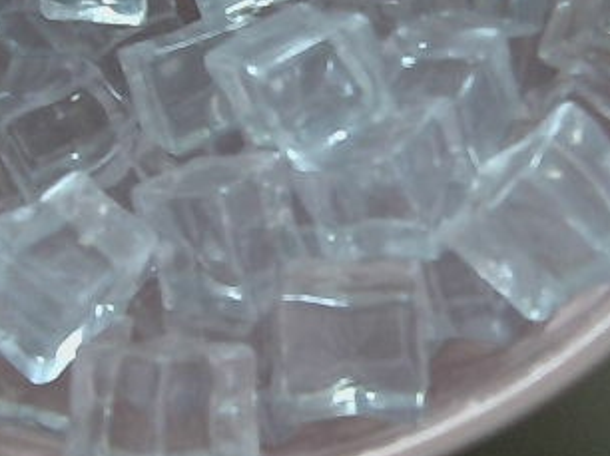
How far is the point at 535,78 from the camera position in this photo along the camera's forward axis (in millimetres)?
173

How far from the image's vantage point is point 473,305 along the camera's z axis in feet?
0.51

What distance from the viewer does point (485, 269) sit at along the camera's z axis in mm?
149

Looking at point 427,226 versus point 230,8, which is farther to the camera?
point 230,8

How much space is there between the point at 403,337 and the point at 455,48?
0.05 metres

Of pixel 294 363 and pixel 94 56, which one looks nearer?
pixel 294 363

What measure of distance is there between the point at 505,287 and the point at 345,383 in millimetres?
30

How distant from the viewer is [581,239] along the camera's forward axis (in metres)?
0.14

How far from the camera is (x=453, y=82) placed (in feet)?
0.54

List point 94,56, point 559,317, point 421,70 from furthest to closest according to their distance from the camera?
point 94,56, point 421,70, point 559,317

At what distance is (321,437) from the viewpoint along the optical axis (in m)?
0.15

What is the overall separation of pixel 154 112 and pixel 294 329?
5.1 centimetres

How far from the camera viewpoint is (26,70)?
7.26 inches

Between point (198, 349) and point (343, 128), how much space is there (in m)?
0.04

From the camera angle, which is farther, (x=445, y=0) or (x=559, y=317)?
(x=445, y=0)

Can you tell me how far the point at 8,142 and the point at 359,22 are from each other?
7.6 centimetres

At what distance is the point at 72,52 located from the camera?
0.19 meters

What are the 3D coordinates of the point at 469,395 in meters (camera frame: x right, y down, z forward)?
(0.023, 0.024, 0.135)

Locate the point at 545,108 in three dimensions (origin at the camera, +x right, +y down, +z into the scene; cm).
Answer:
(4.4, -2.2, 16.9)

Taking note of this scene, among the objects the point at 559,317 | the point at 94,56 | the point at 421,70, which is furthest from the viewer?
the point at 94,56

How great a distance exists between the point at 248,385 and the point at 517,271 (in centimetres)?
4.7

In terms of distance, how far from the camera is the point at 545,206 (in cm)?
14.2

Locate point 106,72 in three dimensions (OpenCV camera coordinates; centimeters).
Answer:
(-4.0, -3.2, 18.6)
